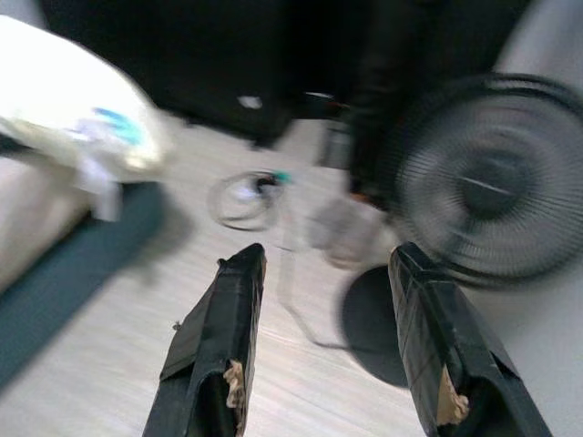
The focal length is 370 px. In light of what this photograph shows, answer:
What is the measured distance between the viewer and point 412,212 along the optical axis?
2.151 feet

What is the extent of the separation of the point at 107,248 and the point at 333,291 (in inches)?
22.28

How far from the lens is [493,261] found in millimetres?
611

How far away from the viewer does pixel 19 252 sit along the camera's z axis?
61.8 cm

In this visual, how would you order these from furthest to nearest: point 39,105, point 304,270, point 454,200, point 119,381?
point 304,270, point 119,381, point 454,200, point 39,105

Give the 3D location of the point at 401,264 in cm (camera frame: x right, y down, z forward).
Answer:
(2.8, 1.3, 9.3)

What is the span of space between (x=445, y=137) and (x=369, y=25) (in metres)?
0.413

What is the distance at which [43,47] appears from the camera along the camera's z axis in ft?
2.110

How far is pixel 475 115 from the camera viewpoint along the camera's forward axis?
567 millimetres

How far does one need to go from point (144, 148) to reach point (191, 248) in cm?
40.3

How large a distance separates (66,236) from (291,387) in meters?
0.569

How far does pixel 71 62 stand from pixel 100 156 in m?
0.199

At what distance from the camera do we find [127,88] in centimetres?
67.9

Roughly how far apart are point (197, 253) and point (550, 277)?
0.780 metres

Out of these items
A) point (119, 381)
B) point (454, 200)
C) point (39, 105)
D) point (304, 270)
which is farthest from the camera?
point (304, 270)

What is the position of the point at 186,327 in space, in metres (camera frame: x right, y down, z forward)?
(-0.021, 0.023, 0.075)

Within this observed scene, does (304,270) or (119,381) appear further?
(304,270)

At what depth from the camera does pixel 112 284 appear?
91.2 centimetres

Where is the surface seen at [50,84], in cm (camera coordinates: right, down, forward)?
(-35.2, -19.2, 54.1)

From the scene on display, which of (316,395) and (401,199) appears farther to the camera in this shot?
(316,395)

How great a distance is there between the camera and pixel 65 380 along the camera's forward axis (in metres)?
0.783

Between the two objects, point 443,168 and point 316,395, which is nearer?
point 443,168

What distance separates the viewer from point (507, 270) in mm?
601
